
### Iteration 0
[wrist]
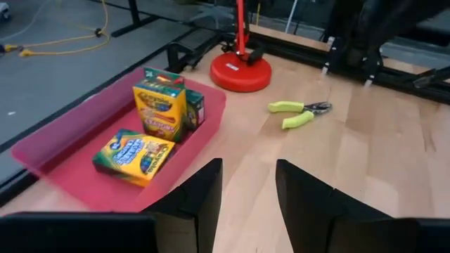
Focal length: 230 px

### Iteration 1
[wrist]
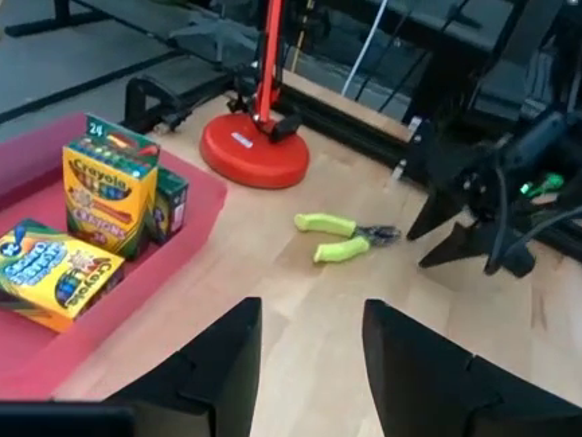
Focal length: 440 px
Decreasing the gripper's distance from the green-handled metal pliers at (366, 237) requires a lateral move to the right.
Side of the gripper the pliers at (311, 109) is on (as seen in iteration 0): right
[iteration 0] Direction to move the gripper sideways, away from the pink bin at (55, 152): right.
